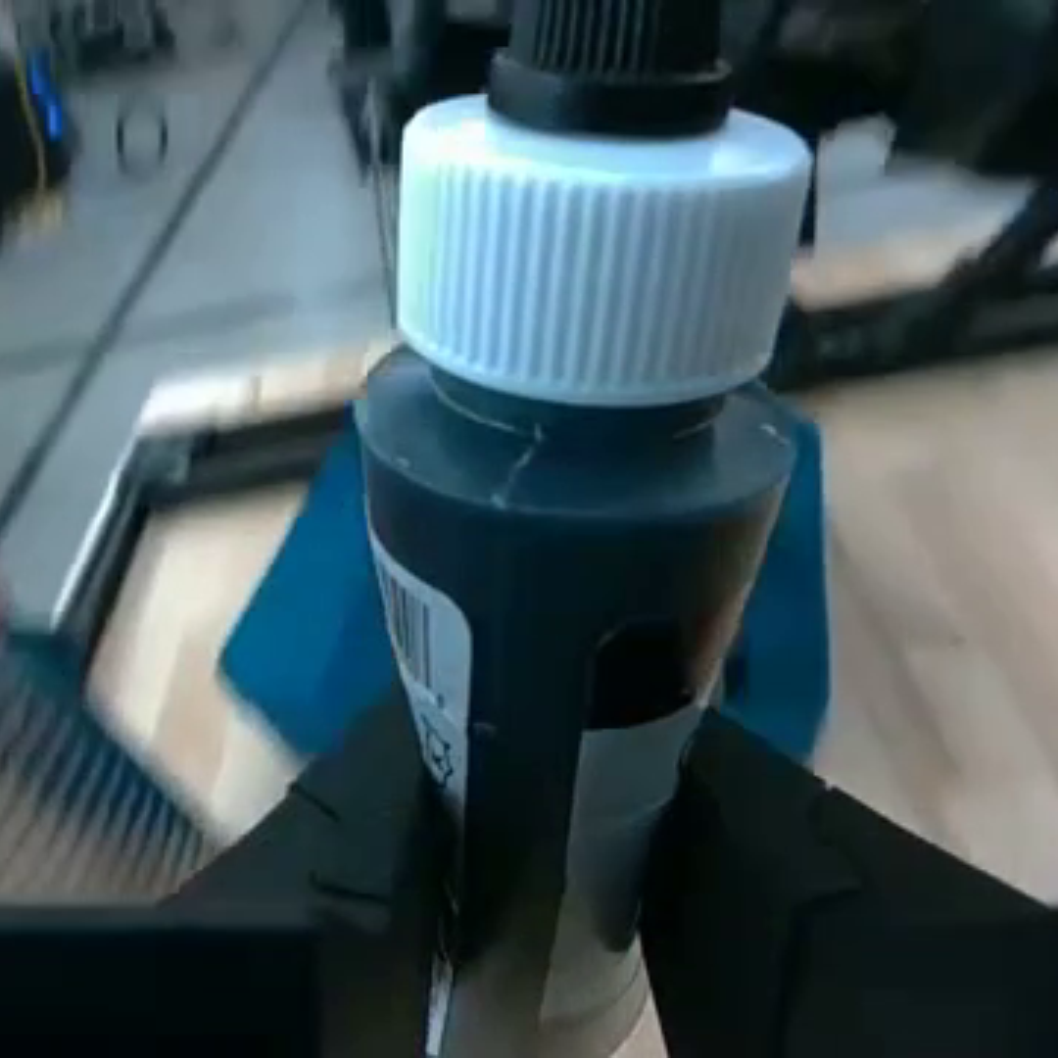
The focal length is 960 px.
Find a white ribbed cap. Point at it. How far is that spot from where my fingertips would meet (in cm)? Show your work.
Where the fingertips would meet: pixel (534, 704), depth ≈ 11.0 cm
White ribbed cap: pixel (598, 251), depth ≈ 5.5 cm
Forward = object depth − fingertip depth = 5.5 − 11.0 = -5.5 cm
Right of the fingertips ≈ -0.1 cm
Down from the fingertips ≈ -3.5 cm
Total distance = √(forward² + right² + down²) = √((-5.5)² + (-0.1)² + (-3.5)²) = 6.5 cm
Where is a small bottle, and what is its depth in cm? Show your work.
Position in the image: (577, 451)
Edge pixels: (368, 515), (761, 539)
Apparent size = √((761 − 368)² + (539 − 515)²) = 394 px
True size ≈ 2.7 cm
Distance from the camera = focal length × true size ÷ apparent size = 960 × 2.7 ÷ 394 = 6.6 cm
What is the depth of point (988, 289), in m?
0.53
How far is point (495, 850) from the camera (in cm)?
7.6
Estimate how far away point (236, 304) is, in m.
2.96
